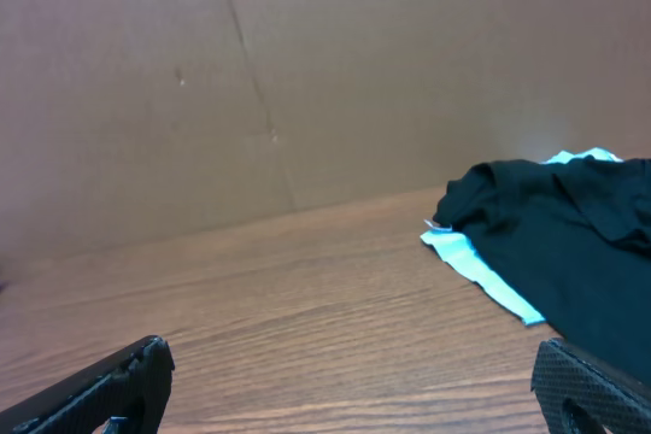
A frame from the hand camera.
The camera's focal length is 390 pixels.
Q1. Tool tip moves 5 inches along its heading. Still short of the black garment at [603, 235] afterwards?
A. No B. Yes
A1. B. Yes

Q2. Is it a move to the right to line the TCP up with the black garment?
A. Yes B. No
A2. A. Yes

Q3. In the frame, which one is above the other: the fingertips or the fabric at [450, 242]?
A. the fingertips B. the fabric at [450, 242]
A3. B. the fabric at [450, 242]

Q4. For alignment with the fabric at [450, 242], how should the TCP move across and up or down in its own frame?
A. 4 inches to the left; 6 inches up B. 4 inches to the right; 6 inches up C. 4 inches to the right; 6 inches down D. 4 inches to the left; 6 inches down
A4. C. 4 inches to the right; 6 inches down

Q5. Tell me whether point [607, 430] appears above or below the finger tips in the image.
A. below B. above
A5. A. below

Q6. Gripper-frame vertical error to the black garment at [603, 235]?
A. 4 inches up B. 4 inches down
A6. B. 4 inches down

